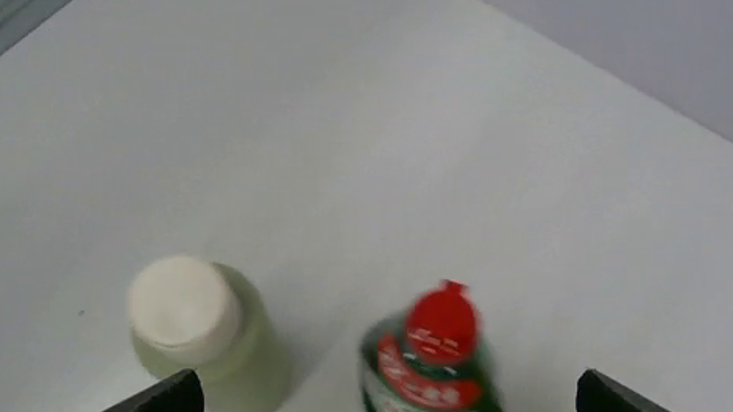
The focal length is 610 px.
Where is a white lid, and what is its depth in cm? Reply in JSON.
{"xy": [186, 311], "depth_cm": 28.1}
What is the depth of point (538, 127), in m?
0.52
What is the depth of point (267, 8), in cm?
55.1
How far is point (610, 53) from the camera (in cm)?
53.0
